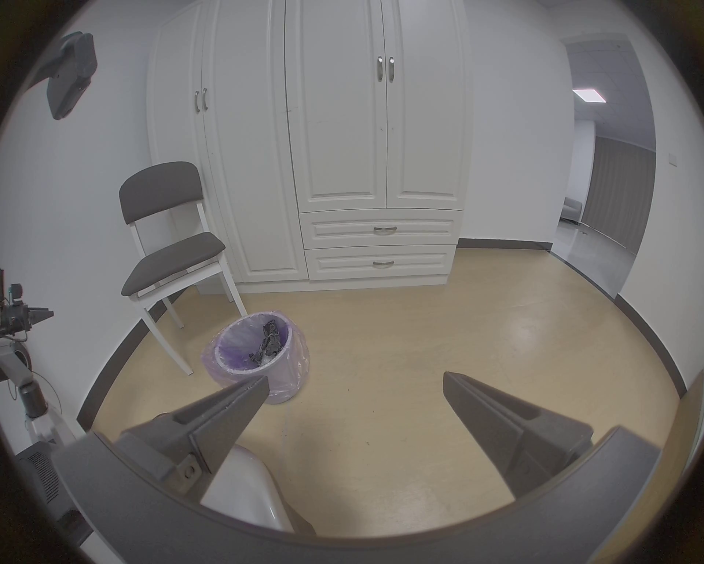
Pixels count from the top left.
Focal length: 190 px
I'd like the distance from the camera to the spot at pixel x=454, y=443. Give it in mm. 408
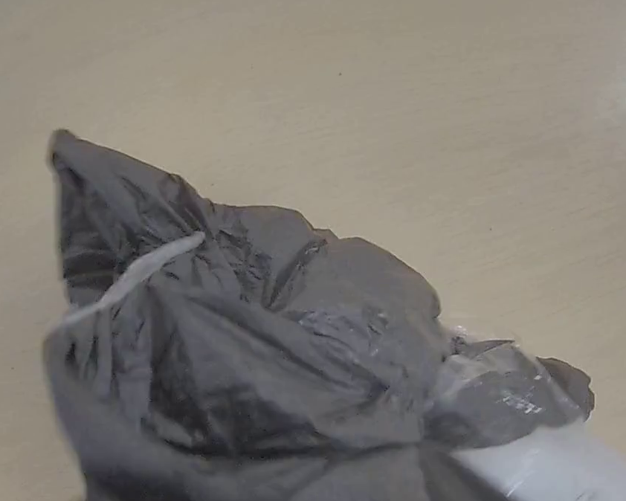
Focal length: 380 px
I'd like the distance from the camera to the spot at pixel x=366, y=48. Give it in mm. 210
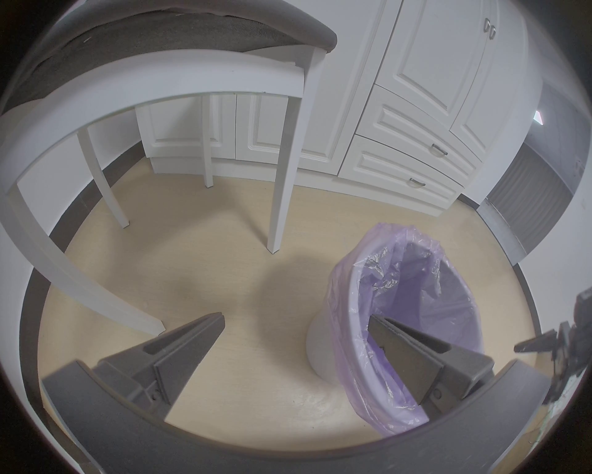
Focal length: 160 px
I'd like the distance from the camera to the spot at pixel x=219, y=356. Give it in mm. 246
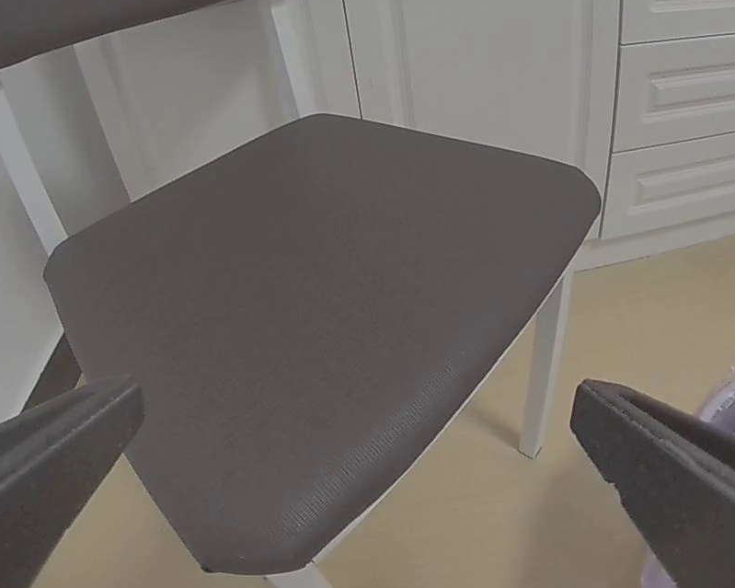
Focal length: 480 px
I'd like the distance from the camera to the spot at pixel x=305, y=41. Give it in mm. 567
